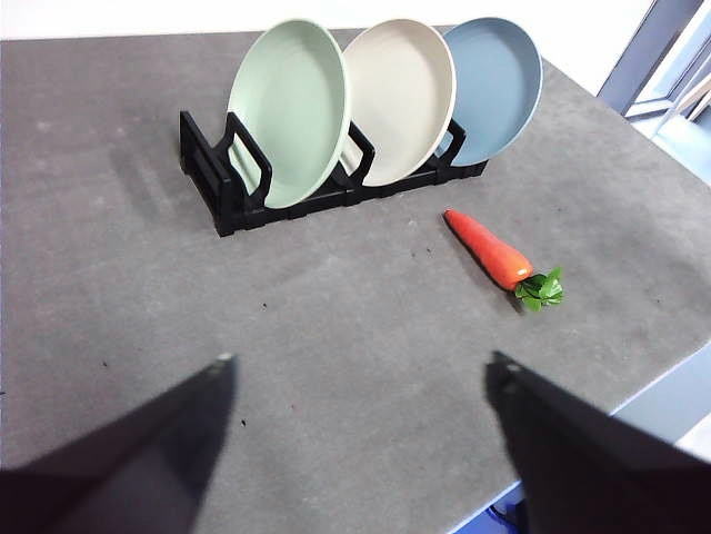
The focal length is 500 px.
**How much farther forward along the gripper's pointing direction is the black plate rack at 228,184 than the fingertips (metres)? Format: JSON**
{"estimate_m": 0.372}

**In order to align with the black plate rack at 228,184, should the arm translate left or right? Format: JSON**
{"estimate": "left"}

